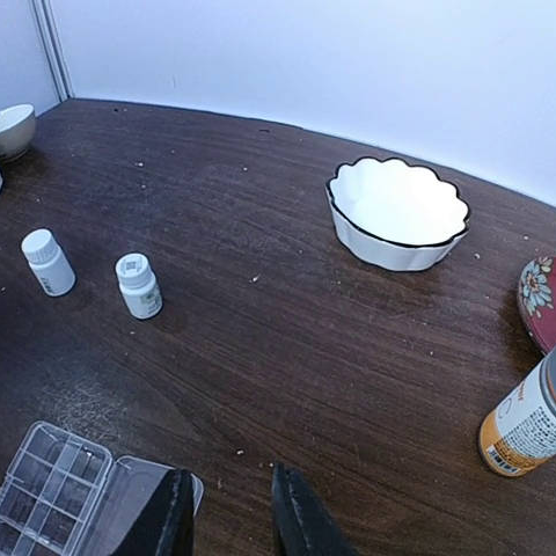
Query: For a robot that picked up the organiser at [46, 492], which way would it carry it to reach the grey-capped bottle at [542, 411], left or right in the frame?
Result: right
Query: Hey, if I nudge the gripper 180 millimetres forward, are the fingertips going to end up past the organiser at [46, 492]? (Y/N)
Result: Y
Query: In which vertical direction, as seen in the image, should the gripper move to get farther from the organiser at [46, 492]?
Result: up
